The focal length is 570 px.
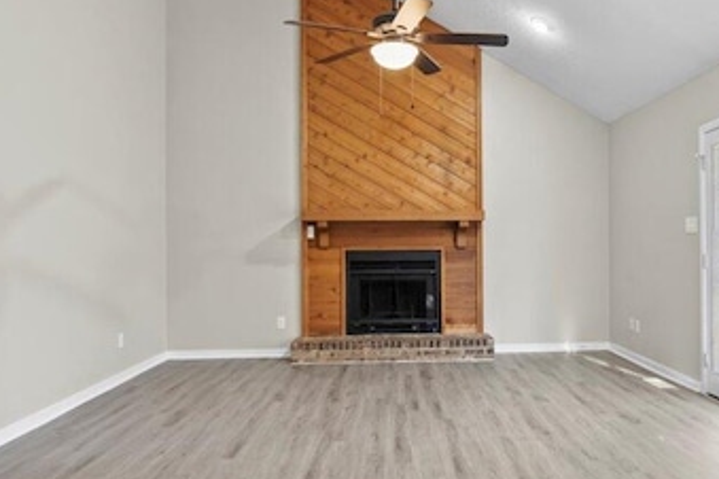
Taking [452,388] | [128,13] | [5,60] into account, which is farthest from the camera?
[128,13]

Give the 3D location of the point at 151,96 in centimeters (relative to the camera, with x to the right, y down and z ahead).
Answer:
(-197, -139, 588)

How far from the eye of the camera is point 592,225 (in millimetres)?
6104

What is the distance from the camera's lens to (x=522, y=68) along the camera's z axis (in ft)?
19.7

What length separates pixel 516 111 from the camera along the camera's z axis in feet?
20.3

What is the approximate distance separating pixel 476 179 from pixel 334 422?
3357 mm

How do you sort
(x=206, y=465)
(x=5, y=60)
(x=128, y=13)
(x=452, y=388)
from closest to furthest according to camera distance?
(x=206, y=465), (x=5, y=60), (x=452, y=388), (x=128, y=13)

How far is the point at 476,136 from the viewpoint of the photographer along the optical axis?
20.2 feet

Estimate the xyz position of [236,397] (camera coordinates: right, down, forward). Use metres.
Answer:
(-0.91, 1.22, 4.53)

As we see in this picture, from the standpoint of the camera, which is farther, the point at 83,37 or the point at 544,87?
the point at 544,87

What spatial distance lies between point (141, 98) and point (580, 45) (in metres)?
4.06

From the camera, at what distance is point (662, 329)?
16.0 feet

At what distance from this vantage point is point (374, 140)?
6.18 m

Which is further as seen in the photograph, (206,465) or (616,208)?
(616,208)

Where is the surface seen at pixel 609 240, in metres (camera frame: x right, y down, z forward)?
(2.82, 0.01, 6.05)

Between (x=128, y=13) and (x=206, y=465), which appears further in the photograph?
(x=128, y=13)

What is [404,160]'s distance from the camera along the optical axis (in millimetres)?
6175

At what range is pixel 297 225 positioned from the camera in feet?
20.4

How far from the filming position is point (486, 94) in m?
6.18

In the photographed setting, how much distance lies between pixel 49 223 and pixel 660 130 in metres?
4.98

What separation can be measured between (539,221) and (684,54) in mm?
2411

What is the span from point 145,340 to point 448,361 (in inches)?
115

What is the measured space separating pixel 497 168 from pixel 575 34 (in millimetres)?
1746
